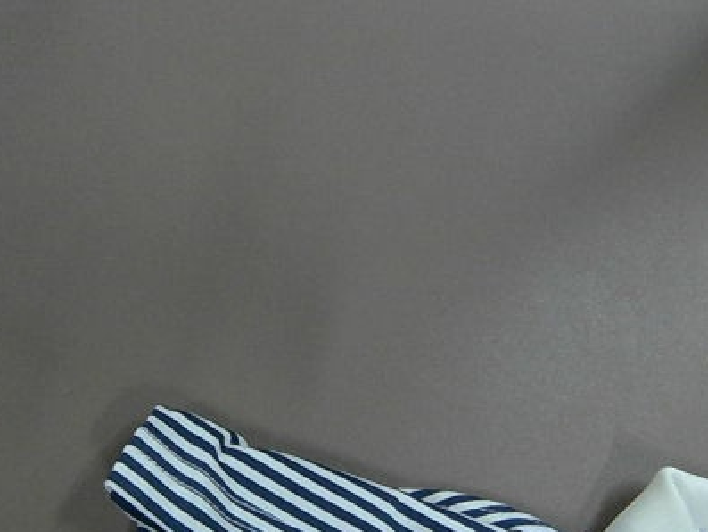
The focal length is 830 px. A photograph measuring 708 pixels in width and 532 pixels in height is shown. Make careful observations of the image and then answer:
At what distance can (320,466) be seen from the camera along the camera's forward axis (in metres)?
0.275

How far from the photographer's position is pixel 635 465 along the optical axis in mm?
304

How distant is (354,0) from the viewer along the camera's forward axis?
13.53 inches

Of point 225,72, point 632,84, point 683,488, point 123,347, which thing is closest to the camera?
point 123,347

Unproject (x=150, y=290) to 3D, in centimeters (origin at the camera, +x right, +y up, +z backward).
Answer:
(-7.0, -0.8, -28.5)

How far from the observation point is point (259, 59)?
324mm

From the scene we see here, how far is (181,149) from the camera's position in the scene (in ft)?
1.000

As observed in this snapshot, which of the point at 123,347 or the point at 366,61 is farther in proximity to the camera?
the point at 366,61

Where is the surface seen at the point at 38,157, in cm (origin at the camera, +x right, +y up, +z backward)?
(-11.2, 3.8, -29.1)

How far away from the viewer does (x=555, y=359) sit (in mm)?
311

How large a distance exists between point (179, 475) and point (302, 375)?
0.176 ft

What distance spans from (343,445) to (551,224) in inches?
4.81

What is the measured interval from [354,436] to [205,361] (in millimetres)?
57

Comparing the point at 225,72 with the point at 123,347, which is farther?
the point at 225,72

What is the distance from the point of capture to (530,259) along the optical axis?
32.2cm

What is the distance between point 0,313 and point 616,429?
0.722 feet

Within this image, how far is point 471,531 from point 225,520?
0.081 metres

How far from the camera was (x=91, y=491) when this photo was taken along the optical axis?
260 millimetres

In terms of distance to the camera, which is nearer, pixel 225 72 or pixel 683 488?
pixel 683 488

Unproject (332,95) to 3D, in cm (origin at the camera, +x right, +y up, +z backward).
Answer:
(-0.8, 6.7, -32.6)

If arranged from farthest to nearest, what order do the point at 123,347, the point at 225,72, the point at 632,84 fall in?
the point at 632,84
the point at 225,72
the point at 123,347

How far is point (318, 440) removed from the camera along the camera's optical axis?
0.923ft

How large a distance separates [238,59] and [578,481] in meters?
0.202
